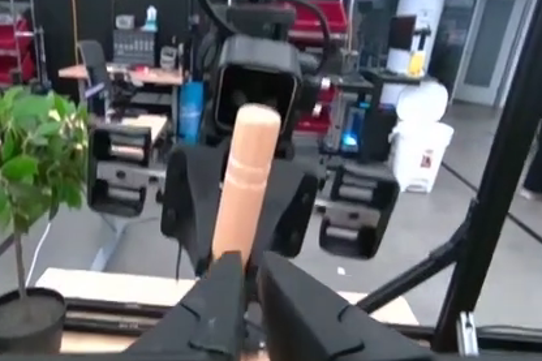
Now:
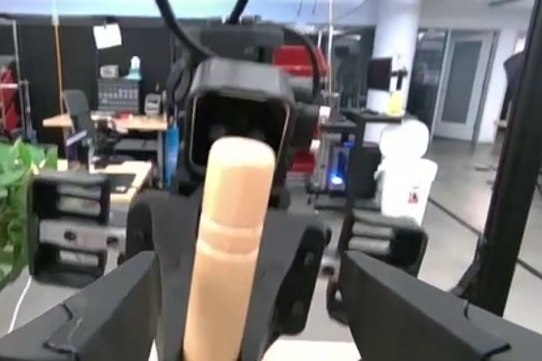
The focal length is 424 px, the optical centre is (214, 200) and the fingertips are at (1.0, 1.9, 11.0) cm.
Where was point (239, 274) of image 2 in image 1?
[253, 198]
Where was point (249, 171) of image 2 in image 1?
[262, 127]
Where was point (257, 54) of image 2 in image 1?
[273, 29]
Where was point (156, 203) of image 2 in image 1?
[191, 151]
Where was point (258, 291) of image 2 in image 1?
[264, 216]
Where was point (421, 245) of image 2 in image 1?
[394, 194]
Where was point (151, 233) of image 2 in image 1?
[186, 174]
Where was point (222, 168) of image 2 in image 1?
[244, 125]
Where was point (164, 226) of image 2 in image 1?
[196, 168]
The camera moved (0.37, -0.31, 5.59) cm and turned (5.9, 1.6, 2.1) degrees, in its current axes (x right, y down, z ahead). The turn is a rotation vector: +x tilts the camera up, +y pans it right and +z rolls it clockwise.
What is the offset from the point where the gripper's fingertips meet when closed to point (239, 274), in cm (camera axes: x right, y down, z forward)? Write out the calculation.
Match in image 1: (253, 198)
Lens distortion: small
Corrected for the turn = (253, 198) rotated by (-5.9, -1.6, -2.1) degrees = (242, 241)
Shift in y = 241 − 274 = -33 px
Pixels from centre = 241 − 200 = 41 px
Depth = (focal length × move down − pixels from centre × move ahead) ÷ shift = (424 × (-0.31) − 41 × 5.59) ÷ (-33) = (-131.44 − 229.19) ÷ (-33) = -360.63 ÷ (-33) = 10.9 cm
Right of the camera = (x − centre x) × depth ÷ focal length = (239 − 214) × 10.9 ÷ 424 = 0.6 cm
Down from the camera = (y − centre y) × depth ÷ focal length = (274 − 200) × 10.9 ÷ 424 = 1.9 cm
Offset = (right, down, depth) − fingertips = (0.6, 1.9, 10.9) − (1.0, 1.9, 11.0) = (-0.4, 0.0, -0.1) cm
Between the fingers? yes
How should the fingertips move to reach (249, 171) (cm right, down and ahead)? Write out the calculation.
Match in image 1: (262, 127)
Lens distortion: small
Corrected for the turn = (262, 127) rotated by (-5.9, -1.6, -2.1) degrees = (248, 170)
Shift in x = 248 − 249 = -1 px, too small to triangulate
Depth ≈ 10.0 cm
Right of the camera = (x − centre x) × depth ÷ focal length = (249 − 214) × 10.0 ÷ 424 = 0.8 cm
Down from the camera = (y − centre y) × depth ÷ focal length = (171 − 200) × 10.0 ÷ 424 = -0.7 cm
Offset = (right, down, depth) − fingertips = (0.8, -0.7, 10.0) − (1.0, 1.9, 11.0) = (-0.2, -2.6, -1.0) cm
Between the fingers? no
